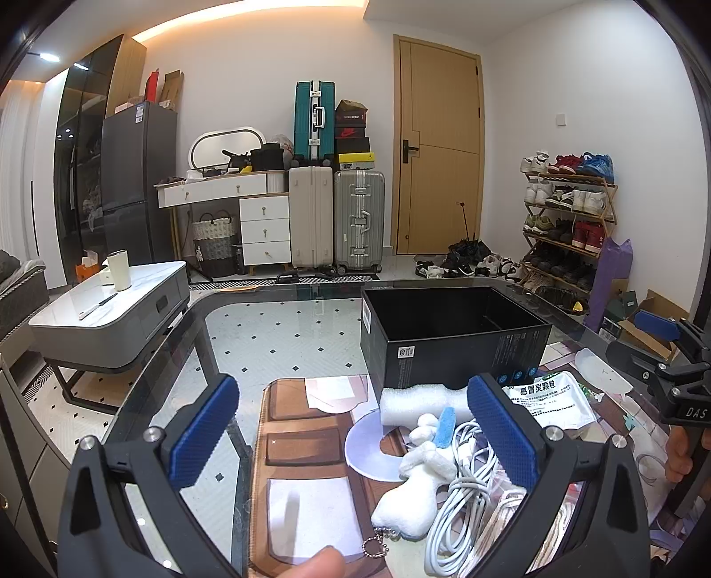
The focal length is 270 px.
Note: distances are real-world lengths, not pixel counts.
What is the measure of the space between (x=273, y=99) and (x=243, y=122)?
309 millimetres

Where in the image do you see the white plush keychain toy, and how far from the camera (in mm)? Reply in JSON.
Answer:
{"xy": [419, 484], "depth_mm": 137}

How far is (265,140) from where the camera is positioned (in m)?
1.84

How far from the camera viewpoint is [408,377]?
0.673 feet

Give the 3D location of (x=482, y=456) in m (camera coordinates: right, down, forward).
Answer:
(0.097, 0.122, 0.163)

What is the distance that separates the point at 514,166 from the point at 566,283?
3.715 ft

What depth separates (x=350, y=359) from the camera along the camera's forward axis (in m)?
0.33

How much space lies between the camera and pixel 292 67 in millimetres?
1647

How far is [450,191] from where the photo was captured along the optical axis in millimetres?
2284

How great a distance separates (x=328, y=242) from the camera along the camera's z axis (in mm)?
1850

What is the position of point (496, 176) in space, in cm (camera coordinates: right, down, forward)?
(130.9, -109.1, 209.2)

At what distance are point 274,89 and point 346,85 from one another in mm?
601

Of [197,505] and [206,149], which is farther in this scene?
[206,149]

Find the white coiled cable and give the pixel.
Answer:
[462,503]

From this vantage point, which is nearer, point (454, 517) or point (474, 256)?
point (454, 517)

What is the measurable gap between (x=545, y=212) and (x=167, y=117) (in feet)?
9.74

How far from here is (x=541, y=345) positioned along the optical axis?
0.733 ft

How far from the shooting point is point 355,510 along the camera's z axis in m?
0.14

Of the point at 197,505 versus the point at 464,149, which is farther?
the point at 464,149
